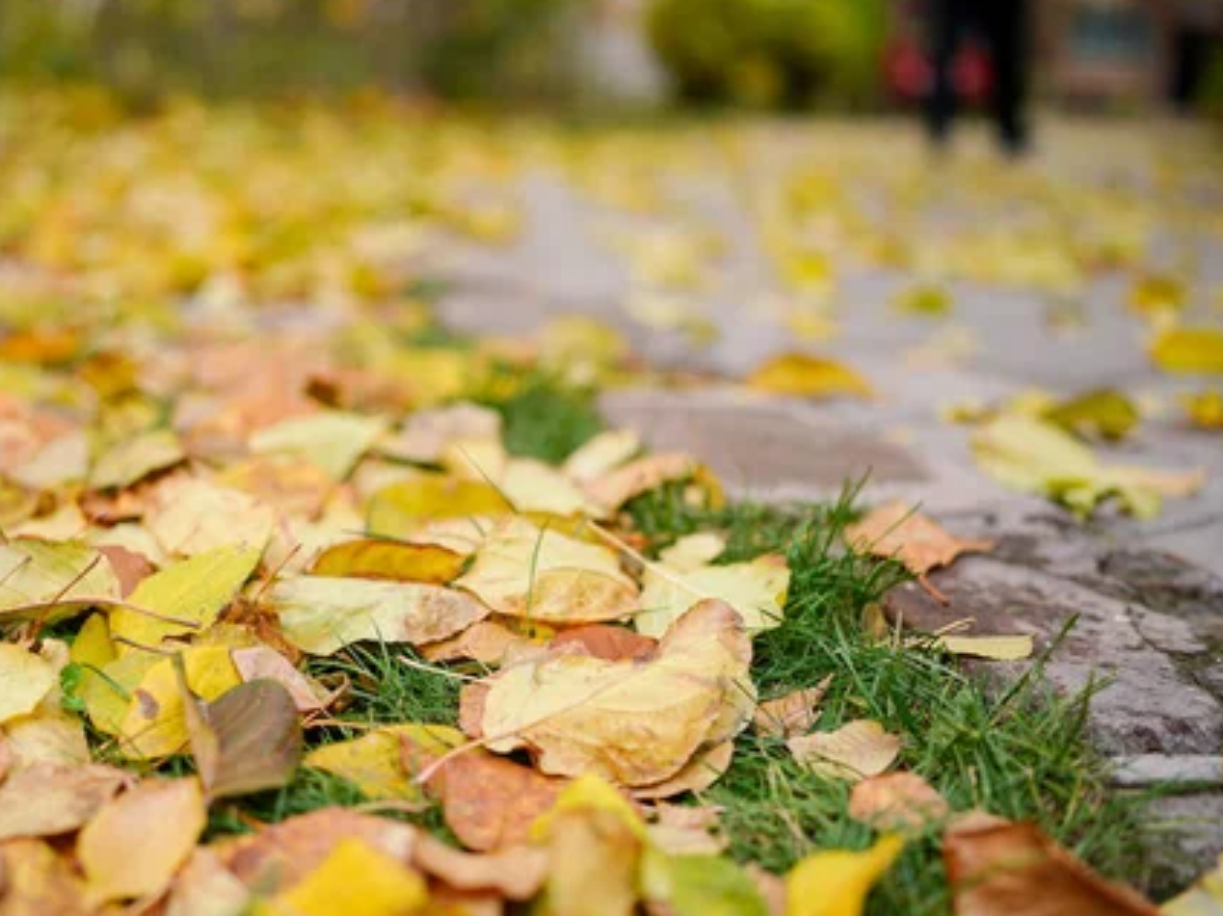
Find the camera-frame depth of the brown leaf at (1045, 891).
Roughly 47.4 cm
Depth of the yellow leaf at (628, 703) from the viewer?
Roughly 54.3 cm
